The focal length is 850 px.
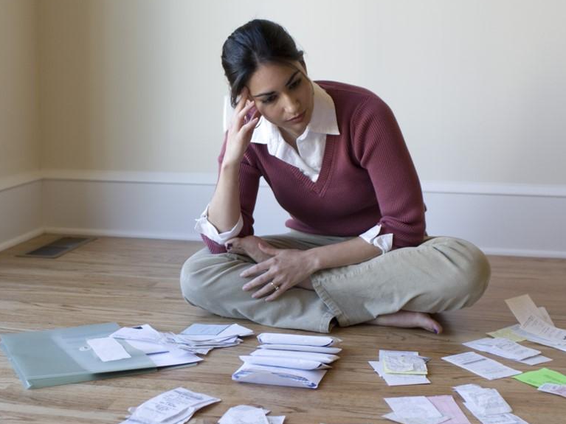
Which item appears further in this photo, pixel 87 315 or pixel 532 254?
pixel 532 254

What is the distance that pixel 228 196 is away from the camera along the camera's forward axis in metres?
2.44

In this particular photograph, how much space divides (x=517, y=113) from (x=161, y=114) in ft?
5.09

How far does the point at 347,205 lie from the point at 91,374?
2.98ft

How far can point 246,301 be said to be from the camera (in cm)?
250

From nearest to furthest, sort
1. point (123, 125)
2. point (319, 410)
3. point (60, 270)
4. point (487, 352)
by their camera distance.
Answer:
point (319, 410) < point (487, 352) < point (60, 270) < point (123, 125)

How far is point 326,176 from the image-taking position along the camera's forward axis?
2463 millimetres

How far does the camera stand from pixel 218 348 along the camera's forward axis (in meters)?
2.30

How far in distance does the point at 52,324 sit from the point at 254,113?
2.82 feet

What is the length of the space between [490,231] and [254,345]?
5.40 ft

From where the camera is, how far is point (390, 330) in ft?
8.17

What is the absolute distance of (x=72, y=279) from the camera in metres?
3.04

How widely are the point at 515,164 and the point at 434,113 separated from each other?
405mm

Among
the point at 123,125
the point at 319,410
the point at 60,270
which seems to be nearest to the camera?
the point at 319,410

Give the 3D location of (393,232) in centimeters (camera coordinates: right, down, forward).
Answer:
(31, 6, 239)

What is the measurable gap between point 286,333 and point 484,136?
62.1 inches

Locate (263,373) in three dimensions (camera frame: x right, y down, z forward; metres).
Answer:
(-0.05, 0.39, 2.02)

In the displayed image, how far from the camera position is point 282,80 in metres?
2.16

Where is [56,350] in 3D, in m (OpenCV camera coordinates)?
(-0.60, 0.36, 2.22)

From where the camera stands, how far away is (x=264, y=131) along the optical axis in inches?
97.4

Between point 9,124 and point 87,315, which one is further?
point 9,124

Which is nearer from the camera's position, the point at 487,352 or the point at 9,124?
the point at 487,352

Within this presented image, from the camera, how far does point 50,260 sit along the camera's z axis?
3.35 m
